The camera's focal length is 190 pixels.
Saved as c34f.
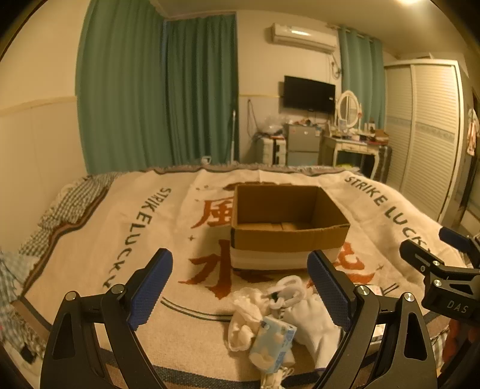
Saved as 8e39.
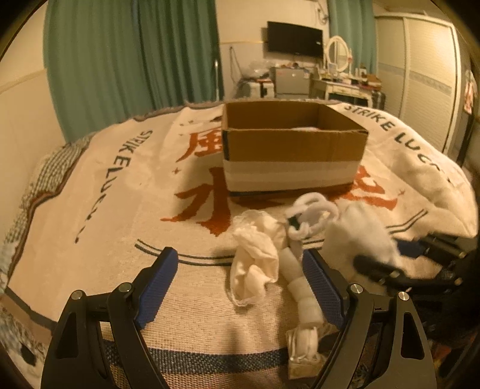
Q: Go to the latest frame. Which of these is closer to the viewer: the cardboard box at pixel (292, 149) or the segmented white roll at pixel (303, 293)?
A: The segmented white roll
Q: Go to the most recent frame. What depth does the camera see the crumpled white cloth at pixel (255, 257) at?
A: 17.7 cm
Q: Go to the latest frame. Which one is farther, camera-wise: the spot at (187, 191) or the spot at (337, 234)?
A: The spot at (187, 191)
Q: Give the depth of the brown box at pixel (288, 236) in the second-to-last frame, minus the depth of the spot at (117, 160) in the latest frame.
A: -8.2 cm
